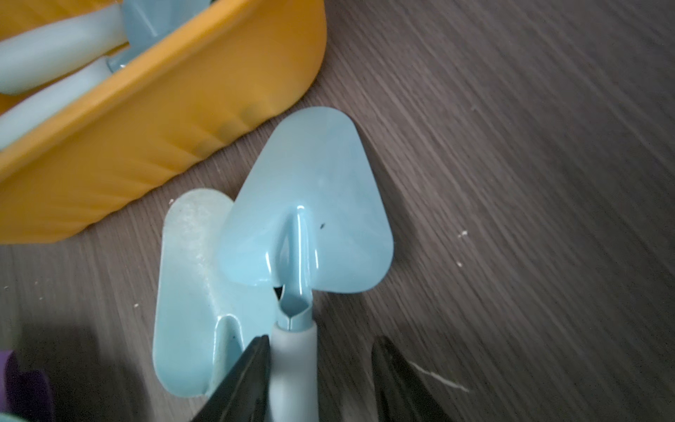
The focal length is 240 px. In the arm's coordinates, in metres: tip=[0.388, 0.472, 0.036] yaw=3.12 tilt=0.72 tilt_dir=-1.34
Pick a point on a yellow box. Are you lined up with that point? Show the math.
Yellow box: pixel (223, 75)
Where the gripper would land if lowered straight down: (326, 347)
Gap right in the picture ≈ -0.029 m
Gap up in the picture ≈ 0.089 m
Picture right, in the arm's axes = (cos(yaw), sin(yaw)) = (cos(3.12), sin(3.12)) = (-1.000, 0.022)
Picture up, in the arm's axes = (-sin(yaw), cos(yaw)) = (-0.022, -1.000)
Move = gap right × picture right + gap up × picture up = -0.029 × (-1.000, 0.022) + 0.089 × (-0.022, -1.000) = (0.027, -0.090) m
Goal = tip + move = (0.388, 0.472) + (0.027, -0.090) = (0.415, 0.382) m
Length of the move = √(0.027² + (-0.090)²) = 0.094 m
Lined up (within 0.02 m)? 0.094 ≥ 0.02, so no
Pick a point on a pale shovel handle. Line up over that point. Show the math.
Pale shovel handle: pixel (55, 49)
Where the gripper would land if lowered straight down: (326, 347)
Gap right in the picture ≈ -0.162 m
Gap up in the picture ≈ 0.148 m
Picture right, in the arm's axes = (cos(yaw), sin(yaw)) = (cos(3.12), sin(3.12)) = (-1.000, 0.022)
Picture up, in the arm's axes = (-sin(yaw), cos(yaw)) = (-0.022, -1.000)
Move = gap right × picture right + gap up × picture up = -0.162 × (-1.000, 0.022) + 0.148 × (-0.022, -1.000) = (0.159, -0.152) m
Goal = tip + move = (0.388, 0.472) + (0.159, -0.152) = (0.547, 0.320) m
Length of the move = √(0.159² + (-0.152)²) = 0.220 m
Already lined up (within 0.02 m)? 0.220 ≥ 0.02, so no
